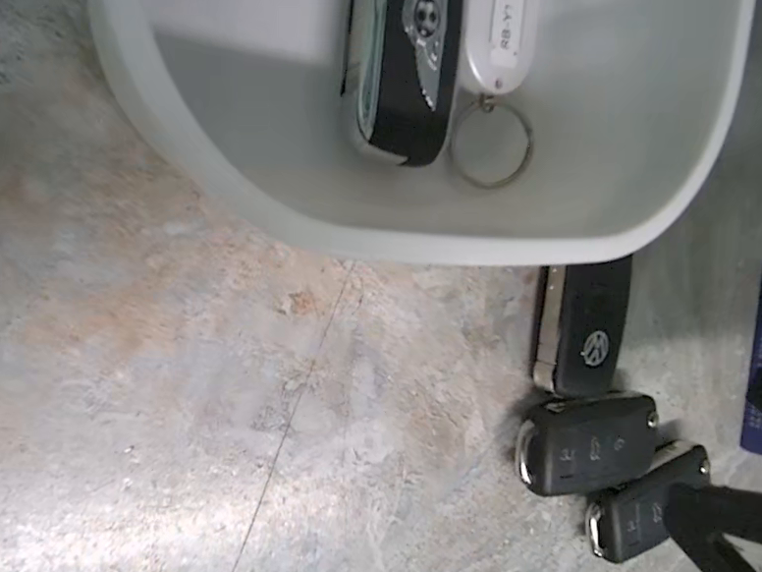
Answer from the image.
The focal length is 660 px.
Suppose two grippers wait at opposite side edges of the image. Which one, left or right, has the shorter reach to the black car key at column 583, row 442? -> Right
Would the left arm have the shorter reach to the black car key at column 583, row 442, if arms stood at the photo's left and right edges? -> No
